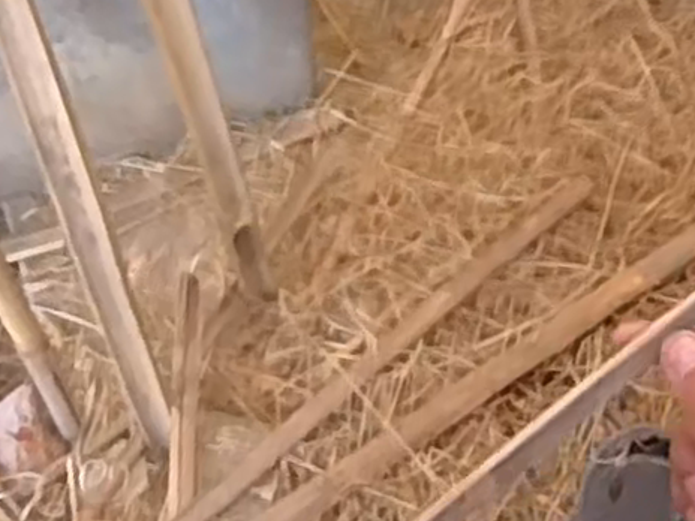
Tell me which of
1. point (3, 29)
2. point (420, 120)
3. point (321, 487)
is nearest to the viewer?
point (3, 29)

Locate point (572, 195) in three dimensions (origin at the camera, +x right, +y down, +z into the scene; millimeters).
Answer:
(231, -66, 1089)

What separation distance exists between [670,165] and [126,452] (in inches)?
25.05

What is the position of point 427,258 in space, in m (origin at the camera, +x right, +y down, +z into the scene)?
(0.081, -0.002, 1.064)

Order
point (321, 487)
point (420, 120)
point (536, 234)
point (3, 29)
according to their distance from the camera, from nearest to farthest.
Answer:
point (3, 29)
point (321, 487)
point (536, 234)
point (420, 120)

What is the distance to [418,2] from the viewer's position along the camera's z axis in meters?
1.26

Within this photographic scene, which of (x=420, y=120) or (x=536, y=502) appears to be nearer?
(x=536, y=502)

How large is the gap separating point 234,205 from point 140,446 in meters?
0.25

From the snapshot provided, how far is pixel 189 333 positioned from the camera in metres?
1.02

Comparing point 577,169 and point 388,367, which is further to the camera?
point 577,169

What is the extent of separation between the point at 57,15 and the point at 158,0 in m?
0.19

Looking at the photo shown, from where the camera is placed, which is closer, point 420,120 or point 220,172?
point 220,172

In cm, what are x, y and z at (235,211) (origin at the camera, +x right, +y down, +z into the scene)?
(-10.3, -4.4, 97.9)

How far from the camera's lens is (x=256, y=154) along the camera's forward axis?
116.4cm

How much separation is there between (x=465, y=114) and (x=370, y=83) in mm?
118

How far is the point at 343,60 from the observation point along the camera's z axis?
1228 millimetres

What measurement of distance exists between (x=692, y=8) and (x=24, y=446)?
0.87 m

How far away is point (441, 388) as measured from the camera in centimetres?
100.3

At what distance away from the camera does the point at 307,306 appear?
3.461 feet

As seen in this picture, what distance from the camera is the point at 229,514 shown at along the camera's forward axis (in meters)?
0.94

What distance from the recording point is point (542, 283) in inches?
41.58

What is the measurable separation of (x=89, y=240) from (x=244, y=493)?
0.27 meters

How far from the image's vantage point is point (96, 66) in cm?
104.0
